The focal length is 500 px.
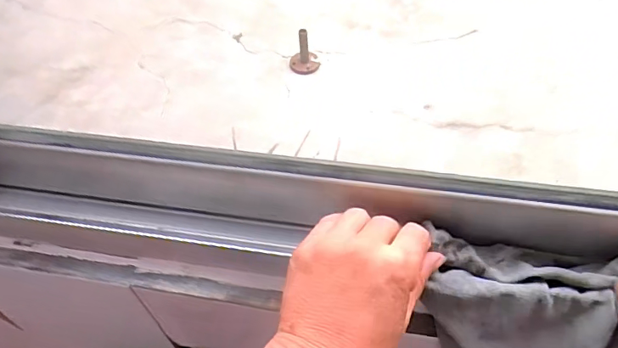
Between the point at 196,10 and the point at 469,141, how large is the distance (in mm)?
1309

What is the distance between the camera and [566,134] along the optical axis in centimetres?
163.6

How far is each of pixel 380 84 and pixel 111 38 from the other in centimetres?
113.1

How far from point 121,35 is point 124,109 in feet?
1.42

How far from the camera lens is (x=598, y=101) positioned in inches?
67.23

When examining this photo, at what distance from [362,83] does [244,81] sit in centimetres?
43.2

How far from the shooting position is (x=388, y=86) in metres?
1.79

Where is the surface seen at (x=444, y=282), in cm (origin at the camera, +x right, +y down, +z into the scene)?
(9.2, 7.4, 33.9)

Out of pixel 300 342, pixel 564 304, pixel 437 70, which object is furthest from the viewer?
pixel 437 70

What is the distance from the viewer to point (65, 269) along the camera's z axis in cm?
42.7

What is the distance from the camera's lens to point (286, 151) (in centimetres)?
162.0

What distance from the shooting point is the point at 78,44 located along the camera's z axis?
6.665ft

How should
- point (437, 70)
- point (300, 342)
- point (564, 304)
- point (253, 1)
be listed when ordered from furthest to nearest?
point (253, 1) → point (437, 70) → point (564, 304) → point (300, 342)

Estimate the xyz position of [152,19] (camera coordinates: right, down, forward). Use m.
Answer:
(-0.672, -0.662, 2.135)

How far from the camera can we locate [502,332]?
1.142 feet

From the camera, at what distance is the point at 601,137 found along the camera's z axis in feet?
5.33

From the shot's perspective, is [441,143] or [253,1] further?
[253,1]

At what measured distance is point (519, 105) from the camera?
5.528 feet

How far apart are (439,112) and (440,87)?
4.42 inches

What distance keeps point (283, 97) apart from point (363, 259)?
5.046 feet

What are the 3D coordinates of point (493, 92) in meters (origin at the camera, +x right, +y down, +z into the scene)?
(0.640, -0.284, 1.723)

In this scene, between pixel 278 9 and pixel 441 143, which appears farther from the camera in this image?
pixel 278 9
